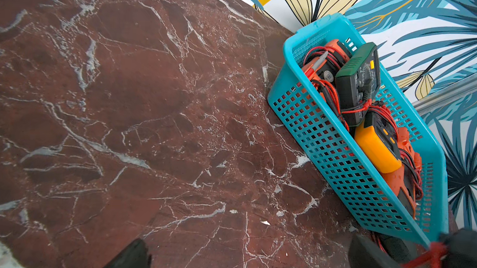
> My fingers vs the teal basket at pixel (328, 144): how far apart, left to right? Measure in inches.
right by 4.6 inches
> How far in the gripper's pointing direction does the teal basket at pixel (328, 144) lie beyond the fingertips? Measure in inches.
around 8.0 inches
